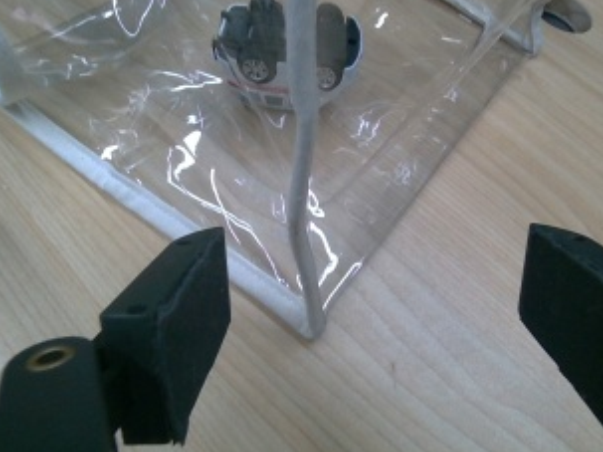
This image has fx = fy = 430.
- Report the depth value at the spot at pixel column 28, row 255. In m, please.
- 0.177m
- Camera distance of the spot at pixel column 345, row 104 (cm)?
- 23.1cm
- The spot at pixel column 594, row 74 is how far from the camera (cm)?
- 27.1cm
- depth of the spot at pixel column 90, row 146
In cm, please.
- 20.2cm
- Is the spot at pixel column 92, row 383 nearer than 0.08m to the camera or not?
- yes
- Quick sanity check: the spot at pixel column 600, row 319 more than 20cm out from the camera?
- no
